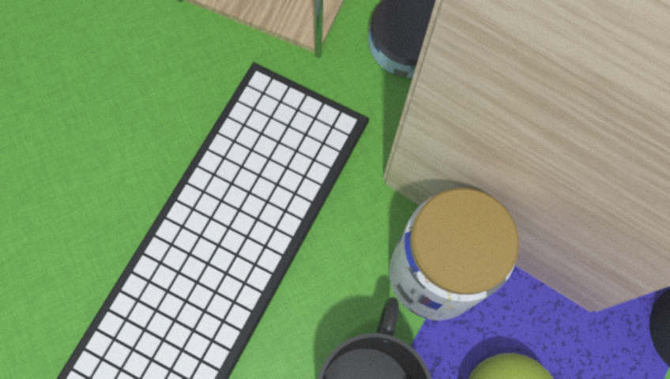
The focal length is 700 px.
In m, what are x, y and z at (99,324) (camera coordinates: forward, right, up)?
(0.614, -0.205, -0.118)

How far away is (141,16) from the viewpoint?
2.383 ft

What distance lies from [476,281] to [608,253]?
3.99 inches

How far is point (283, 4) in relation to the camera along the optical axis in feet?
2.378

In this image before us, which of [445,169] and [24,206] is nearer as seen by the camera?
[445,169]

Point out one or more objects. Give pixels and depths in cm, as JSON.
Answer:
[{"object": "mug", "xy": [376, 354], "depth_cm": 62.5}, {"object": "keyboard", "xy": [222, 237], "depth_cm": 64.4}, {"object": "jar", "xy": [453, 253], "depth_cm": 51.5}, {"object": "can", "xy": [399, 34], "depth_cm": 68.9}]

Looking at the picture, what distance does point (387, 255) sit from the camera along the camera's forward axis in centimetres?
65.8

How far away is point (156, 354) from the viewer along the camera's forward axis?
0.611 m

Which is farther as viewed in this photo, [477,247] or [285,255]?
[285,255]

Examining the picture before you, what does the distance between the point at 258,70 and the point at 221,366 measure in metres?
0.286

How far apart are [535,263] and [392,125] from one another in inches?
7.57

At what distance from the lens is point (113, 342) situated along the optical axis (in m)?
0.613

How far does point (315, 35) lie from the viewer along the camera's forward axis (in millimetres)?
678

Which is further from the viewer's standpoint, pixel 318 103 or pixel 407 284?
pixel 318 103

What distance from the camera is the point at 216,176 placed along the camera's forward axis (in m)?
0.662

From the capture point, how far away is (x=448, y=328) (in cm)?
63.7

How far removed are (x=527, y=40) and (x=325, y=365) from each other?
0.925ft

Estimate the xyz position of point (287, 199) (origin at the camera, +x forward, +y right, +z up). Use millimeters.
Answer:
(654, -44, -9)
